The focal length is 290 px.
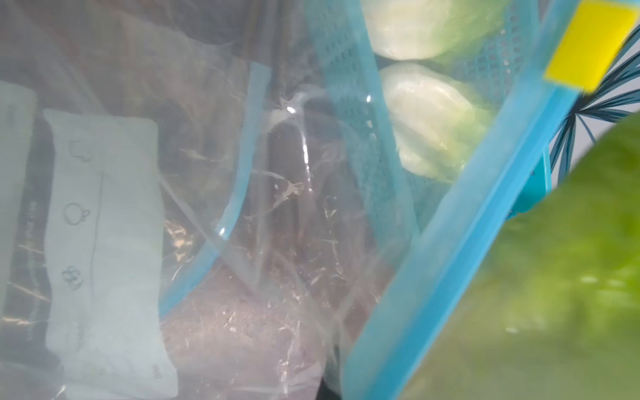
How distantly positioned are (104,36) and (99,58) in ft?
0.047

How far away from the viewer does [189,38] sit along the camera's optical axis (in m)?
0.230

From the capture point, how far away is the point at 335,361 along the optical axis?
0.085 m

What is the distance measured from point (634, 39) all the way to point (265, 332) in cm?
73.5

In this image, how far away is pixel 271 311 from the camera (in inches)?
9.49

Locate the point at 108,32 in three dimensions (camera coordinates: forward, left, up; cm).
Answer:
(20.7, 14.0, 10.6)

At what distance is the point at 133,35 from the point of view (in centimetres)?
21.3

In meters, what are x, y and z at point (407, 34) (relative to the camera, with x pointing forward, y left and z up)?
(0.238, -0.075, 0.132)

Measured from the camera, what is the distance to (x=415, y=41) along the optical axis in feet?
0.798

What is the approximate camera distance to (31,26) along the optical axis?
188mm

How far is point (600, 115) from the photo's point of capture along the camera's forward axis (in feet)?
1.663

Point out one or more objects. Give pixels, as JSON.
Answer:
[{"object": "blue zip strip", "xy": [462, 220]}]

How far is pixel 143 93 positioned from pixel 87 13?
52 mm

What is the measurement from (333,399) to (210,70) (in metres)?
0.237

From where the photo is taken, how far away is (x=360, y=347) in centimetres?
8.9
